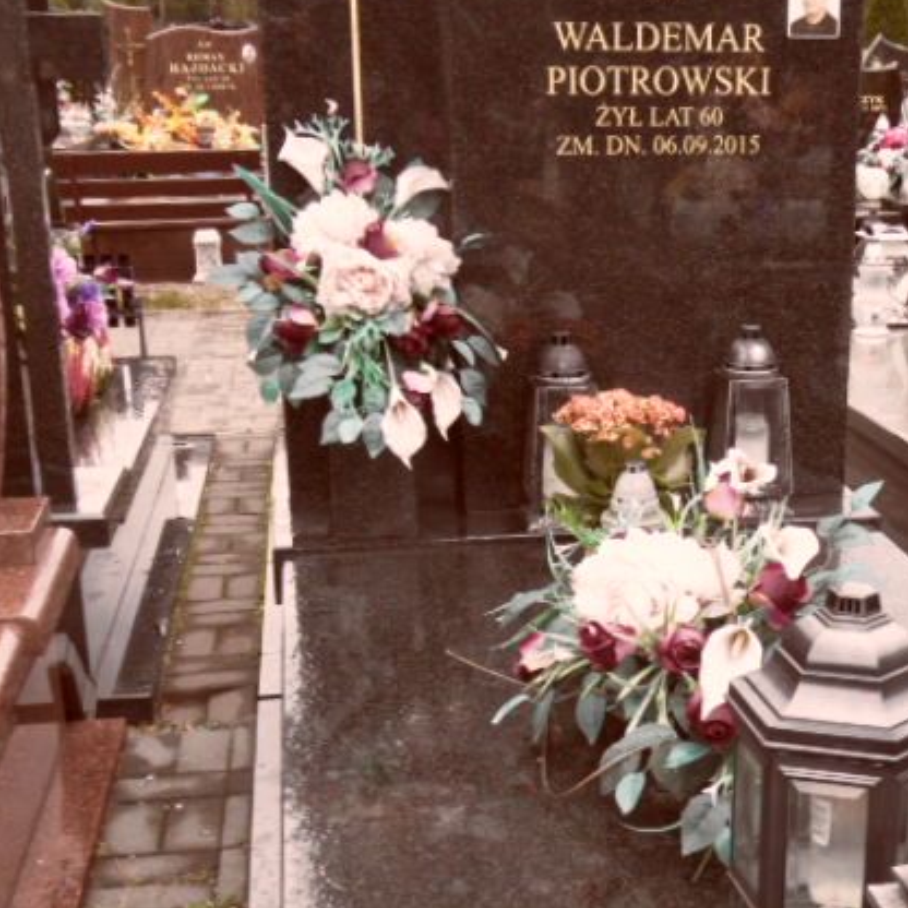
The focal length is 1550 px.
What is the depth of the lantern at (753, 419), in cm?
281.9
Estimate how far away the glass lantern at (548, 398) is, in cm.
281.2
